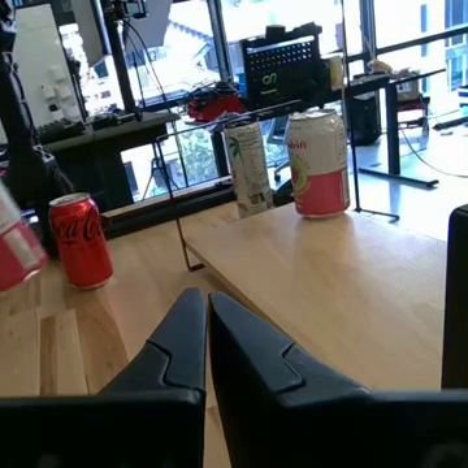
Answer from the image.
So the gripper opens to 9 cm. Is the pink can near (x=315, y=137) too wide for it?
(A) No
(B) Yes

(A) No

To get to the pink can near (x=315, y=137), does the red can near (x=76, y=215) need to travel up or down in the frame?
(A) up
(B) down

(A) up

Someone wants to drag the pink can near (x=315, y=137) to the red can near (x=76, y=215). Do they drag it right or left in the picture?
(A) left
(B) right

(A) left

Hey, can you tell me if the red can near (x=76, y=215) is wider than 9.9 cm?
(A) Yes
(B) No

(B) No

